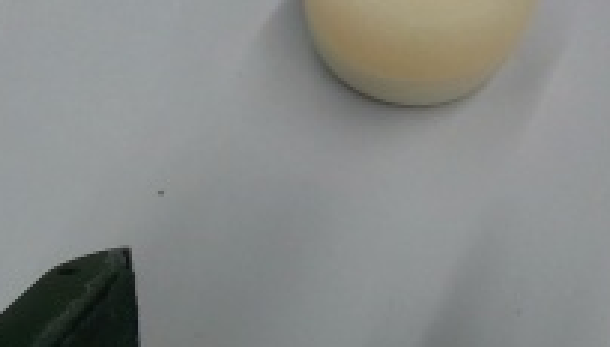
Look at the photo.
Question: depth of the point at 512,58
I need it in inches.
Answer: Roughly 8.2 in.

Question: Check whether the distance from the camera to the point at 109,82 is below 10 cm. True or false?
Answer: False.

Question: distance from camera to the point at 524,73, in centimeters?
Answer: Roughly 20.5 cm.

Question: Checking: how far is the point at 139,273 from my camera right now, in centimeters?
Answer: Roughly 18.0 cm.

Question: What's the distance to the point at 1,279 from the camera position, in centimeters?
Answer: Roughly 18.1 cm.

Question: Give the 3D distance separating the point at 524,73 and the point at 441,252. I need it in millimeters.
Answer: Roughly 68 mm.

